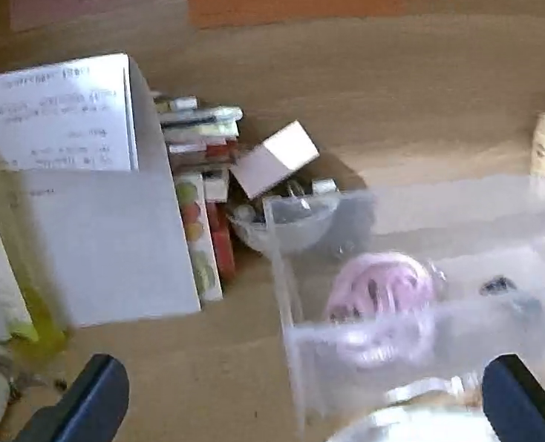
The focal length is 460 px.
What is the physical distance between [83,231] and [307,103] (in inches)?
9.72

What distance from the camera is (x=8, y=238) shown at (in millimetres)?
291

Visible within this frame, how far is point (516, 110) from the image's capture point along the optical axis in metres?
0.474

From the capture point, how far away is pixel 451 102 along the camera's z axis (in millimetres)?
463

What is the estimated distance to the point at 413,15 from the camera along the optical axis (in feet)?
1.370

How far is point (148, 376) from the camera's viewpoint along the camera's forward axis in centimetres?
30.8

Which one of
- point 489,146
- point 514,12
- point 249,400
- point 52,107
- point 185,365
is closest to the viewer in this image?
point 52,107

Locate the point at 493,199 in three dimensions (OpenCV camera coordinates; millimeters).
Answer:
(198, -21, 376)

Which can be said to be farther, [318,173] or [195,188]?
[318,173]

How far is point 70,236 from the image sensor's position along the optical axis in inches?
13.13

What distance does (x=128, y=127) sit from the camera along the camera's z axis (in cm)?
25.5

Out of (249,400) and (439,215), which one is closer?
(249,400)

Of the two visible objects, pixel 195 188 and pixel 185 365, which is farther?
pixel 195 188

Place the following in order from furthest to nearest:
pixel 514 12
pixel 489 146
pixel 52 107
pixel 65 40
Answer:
pixel 489 146 → pixel 514 12 → pixel 65 40 → pixel 52 107

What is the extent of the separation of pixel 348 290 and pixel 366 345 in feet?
0.319

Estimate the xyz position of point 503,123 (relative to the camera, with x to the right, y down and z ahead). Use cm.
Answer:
(27.0, -11.7, 48.0)

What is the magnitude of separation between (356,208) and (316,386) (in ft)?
0.561

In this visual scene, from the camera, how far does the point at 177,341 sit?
34.1 centimetres

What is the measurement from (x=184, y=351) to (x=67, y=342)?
109 millimetres

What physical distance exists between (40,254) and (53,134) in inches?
4.65

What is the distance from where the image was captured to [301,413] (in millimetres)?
249

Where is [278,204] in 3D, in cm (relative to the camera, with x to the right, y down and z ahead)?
(0.4, -1.3, 36.2)
